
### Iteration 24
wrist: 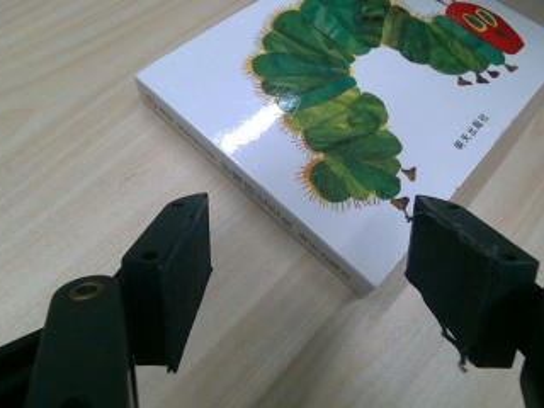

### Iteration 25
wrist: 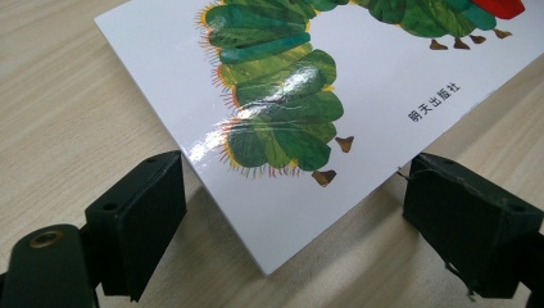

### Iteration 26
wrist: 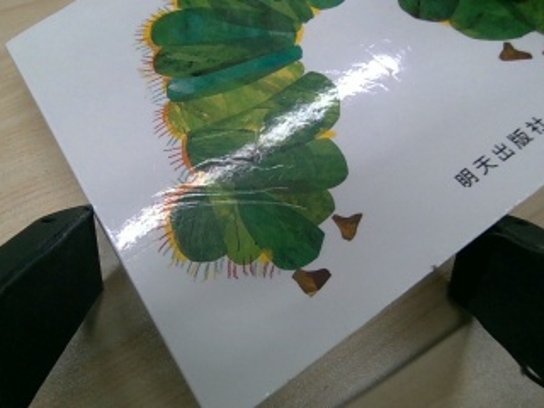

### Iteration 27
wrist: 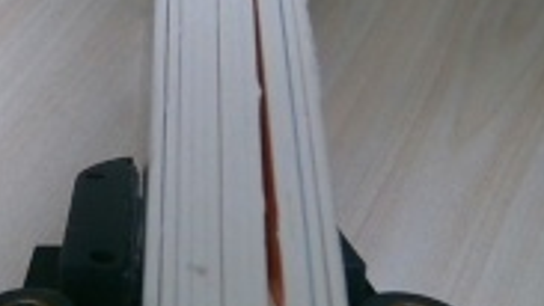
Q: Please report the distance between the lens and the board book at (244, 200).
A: 8 centimeters
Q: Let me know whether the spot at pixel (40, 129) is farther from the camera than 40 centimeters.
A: no
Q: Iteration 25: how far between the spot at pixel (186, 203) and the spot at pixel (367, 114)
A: 7 centimeters
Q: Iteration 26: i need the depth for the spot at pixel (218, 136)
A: 9 centimeters
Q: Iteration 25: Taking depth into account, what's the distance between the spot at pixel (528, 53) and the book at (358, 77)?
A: 7 centimeters
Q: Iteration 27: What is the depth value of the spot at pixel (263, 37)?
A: 10 centimeters
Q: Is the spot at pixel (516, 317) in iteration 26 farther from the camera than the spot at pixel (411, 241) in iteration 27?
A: no
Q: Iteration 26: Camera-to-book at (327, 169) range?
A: 8 centimeters
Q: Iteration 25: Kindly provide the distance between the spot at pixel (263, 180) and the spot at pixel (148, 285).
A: 5 centimeters
